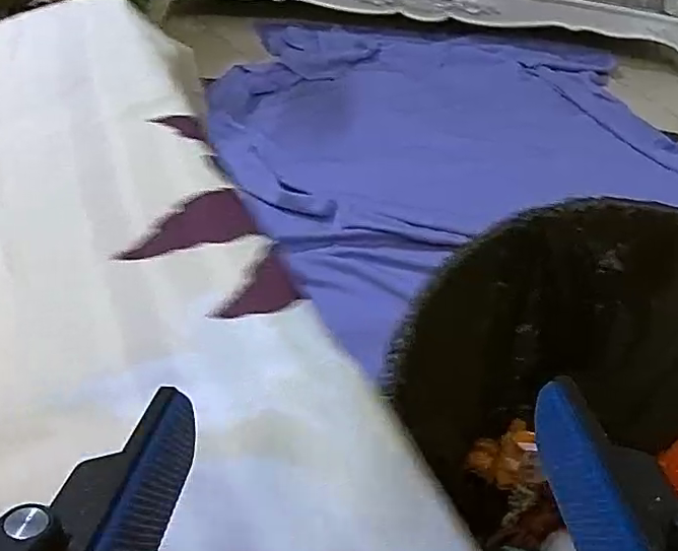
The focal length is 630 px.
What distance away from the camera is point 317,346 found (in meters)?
0.177

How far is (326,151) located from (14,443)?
1138mm

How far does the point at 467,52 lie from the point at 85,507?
1.611 m

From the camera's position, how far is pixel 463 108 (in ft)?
4.452

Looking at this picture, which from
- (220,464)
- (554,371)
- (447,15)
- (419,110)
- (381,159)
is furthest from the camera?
(447,15)

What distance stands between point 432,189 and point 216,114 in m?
0.532

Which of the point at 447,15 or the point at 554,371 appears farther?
the point at 447,15

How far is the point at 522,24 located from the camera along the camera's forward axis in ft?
4.962

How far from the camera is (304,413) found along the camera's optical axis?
0.163 meters

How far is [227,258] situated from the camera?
0.659 ft

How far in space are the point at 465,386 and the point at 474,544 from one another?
205 mm

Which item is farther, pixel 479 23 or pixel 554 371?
pixel 479 23

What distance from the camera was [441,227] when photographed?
43.34 inches

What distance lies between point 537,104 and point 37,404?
1.397 metres

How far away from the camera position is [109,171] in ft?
0.762

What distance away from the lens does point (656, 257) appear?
1.082ft

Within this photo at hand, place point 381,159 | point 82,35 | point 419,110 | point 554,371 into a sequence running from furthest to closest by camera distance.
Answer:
point 419,110 > point 381,159 > point 554,371 > point 82,35

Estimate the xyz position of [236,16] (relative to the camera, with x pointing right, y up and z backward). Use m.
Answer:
(-0.305, 0.754, -1.699)

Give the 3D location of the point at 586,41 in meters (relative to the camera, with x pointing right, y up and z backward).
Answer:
(0.704, 0.665, -1.590)

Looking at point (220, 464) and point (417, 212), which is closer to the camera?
point (220, 464)

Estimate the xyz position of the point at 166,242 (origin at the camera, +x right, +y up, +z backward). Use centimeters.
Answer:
(-5.8, 1.1, -20.6)

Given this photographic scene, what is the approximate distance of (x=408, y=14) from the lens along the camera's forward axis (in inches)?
61.00

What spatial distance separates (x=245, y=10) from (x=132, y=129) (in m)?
1.642
